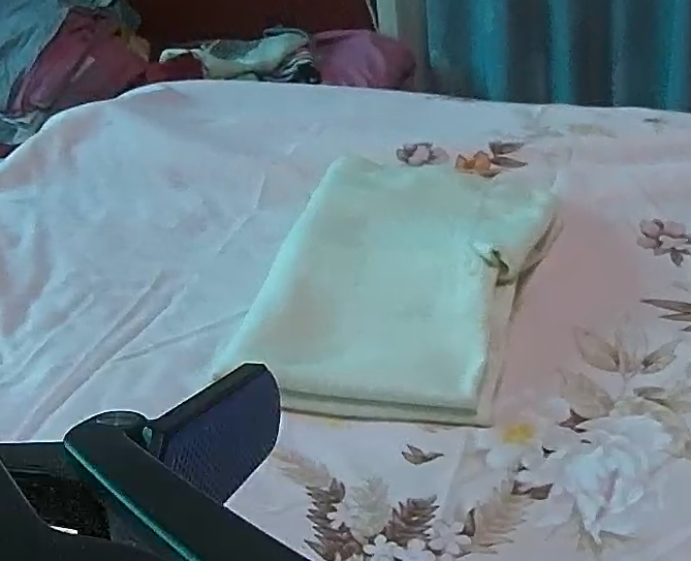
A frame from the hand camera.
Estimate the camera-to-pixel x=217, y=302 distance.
61.5 cm
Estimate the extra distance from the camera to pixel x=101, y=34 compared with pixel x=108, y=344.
139.3 cm
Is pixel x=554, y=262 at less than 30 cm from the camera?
No
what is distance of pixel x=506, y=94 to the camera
185.6 cm
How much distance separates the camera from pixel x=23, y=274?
67.3 cm
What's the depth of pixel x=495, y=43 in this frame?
179.9 cm
